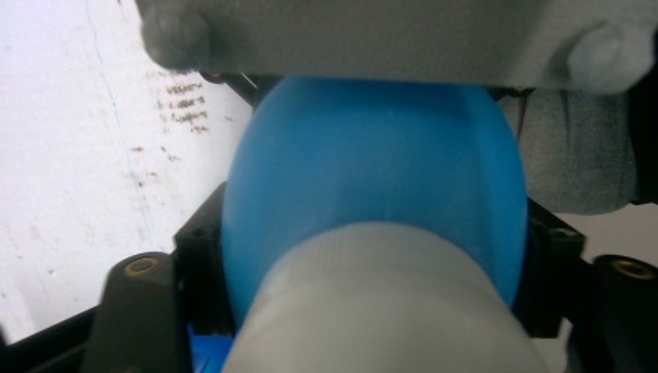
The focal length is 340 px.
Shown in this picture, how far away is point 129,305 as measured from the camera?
6.3 cm

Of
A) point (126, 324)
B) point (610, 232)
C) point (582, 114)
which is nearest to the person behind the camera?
point (126, 324)

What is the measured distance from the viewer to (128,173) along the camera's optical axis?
0.959 ft

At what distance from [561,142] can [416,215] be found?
1.229 feet

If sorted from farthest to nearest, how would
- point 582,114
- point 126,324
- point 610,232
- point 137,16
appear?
point 610,232 → point 582,114 → point 137,16 → point 126,324

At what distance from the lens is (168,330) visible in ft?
0.19

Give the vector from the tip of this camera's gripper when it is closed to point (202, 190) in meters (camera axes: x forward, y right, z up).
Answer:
(0.180, -0.120, 0.004)

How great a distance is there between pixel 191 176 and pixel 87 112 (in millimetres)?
97

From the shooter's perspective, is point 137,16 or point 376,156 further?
point 137,16

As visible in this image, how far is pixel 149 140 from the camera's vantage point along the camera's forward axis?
0.28 meters

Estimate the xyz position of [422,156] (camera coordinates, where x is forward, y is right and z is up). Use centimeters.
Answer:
(7.1, 2.0, 0.6)

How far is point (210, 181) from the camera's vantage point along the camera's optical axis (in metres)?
0.29

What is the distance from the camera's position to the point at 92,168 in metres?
0.29

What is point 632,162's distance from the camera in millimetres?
352

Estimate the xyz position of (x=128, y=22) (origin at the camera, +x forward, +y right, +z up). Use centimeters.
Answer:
(24.9, -15.0, 12.2)

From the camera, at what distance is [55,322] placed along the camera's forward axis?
0.36 m

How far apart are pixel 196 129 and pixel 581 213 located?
1.469ft

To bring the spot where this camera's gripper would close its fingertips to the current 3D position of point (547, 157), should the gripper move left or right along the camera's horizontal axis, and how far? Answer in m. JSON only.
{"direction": "right", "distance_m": 0.229}

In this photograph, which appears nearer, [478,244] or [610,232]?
[478,244]

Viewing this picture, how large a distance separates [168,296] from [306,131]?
1.70 inches

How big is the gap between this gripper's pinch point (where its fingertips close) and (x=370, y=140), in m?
0.05

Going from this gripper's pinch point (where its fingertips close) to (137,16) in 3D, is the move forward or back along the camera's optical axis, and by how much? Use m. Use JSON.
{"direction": "forward", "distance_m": 0.134}

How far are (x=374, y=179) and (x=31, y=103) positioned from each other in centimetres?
33.4

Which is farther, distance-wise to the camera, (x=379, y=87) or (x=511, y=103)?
(x=511, y=103)

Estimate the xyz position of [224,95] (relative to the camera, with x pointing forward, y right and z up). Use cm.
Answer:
(26.4, -8.3, 7.2)

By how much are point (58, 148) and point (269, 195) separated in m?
0.31

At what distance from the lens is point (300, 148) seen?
0.07 meters
